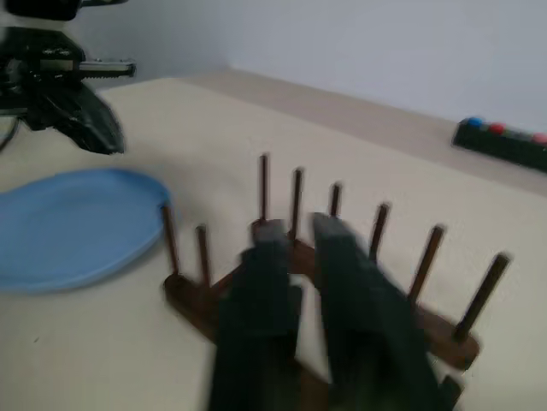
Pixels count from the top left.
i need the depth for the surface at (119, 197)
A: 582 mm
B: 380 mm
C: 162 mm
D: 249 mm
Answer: B: 380 mm
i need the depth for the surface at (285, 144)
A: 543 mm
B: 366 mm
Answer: A: 543 mm
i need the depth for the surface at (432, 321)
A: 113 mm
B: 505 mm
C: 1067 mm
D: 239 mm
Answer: D: 239 mm
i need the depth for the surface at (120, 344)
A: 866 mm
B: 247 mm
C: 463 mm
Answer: B: 247 mm
